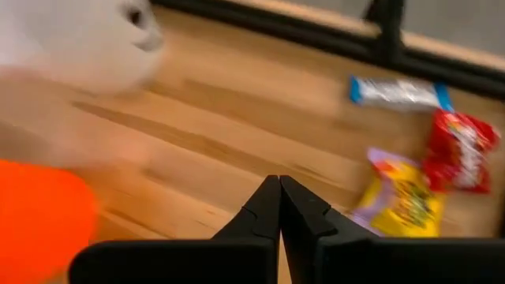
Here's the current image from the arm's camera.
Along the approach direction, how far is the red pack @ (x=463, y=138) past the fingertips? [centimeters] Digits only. 10.9
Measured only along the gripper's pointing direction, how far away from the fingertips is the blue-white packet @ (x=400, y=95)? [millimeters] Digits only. 134
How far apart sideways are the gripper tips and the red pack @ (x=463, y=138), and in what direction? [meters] right by 0.166
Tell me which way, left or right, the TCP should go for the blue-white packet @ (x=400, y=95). right
